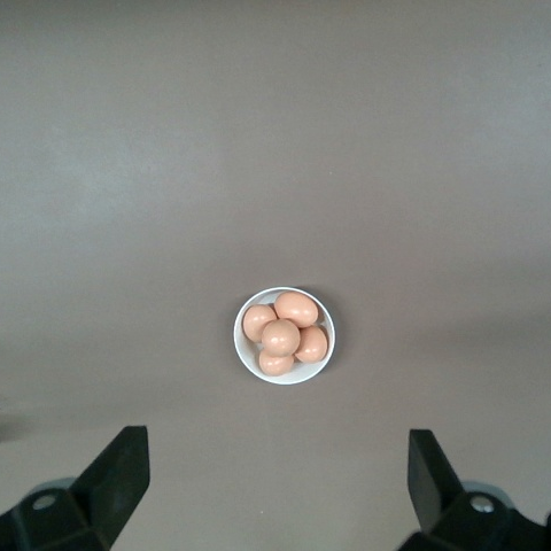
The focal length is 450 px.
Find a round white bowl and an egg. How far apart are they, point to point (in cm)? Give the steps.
Round white bowl: at (302, 372), depth ~ 53.0 cm
Egg: at (294, 307), depth ~ 51.6 cm
Offset across the image ~ 7.9 cm
Depth offset = 53.0 - 51.6 = 1.4 cm
Total distance = sqrt(offset across the image**2 + depth offset**2) = sqrt(7.9**2 + 1.4**2) = 8.0 cm
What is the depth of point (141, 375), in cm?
58.6
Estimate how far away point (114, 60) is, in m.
0.52
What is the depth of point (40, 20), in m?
0.51
